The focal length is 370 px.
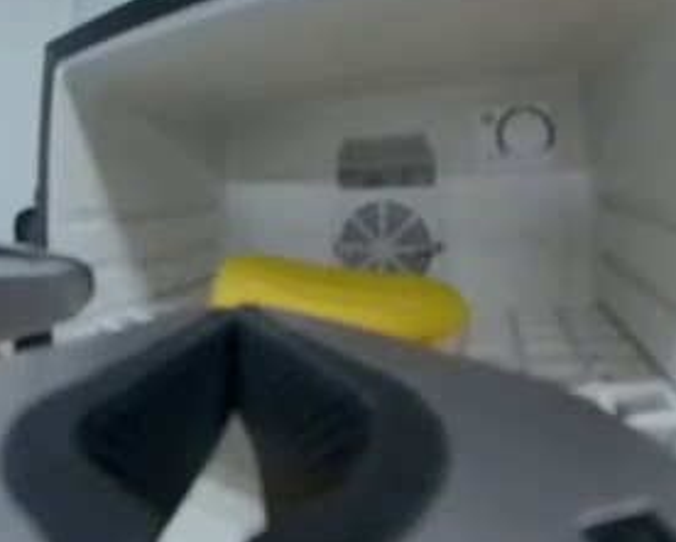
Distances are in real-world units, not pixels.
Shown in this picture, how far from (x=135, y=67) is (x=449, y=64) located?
0.22 meters

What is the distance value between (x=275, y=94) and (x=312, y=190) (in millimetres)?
103

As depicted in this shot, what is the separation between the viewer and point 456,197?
322 mm

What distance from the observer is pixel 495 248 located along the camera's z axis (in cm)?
32.2

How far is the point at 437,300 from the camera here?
0.734 feet

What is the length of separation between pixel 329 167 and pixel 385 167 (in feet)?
0.18

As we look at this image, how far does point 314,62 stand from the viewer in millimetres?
220

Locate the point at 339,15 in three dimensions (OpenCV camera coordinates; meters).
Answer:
(0.007, -0.121, 0.153)

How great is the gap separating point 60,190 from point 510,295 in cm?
36.3

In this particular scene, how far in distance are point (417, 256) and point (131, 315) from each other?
250mm

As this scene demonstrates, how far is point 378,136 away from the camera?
0.33 metres

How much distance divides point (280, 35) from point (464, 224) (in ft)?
0.73

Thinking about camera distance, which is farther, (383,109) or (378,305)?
(383,109)

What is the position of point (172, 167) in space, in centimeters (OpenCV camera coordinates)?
(-15.0, -8.9, 30.8)

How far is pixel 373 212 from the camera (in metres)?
0.34

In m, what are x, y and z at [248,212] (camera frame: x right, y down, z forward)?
(-0.094, -0.060, 0.389)

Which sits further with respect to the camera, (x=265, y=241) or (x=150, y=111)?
(x=265, y=241)

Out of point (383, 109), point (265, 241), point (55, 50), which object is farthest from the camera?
point (265, 241)

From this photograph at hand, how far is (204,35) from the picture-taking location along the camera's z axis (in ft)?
0.52

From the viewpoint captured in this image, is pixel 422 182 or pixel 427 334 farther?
pixel 422 182

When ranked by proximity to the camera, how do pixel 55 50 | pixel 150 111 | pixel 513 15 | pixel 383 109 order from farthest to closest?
1. pixel 383 109
2. pixel 150 111
3. pixel 55 50
4. pixel 513 15

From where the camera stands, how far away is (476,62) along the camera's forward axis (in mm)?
235

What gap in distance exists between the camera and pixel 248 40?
0.566 ft
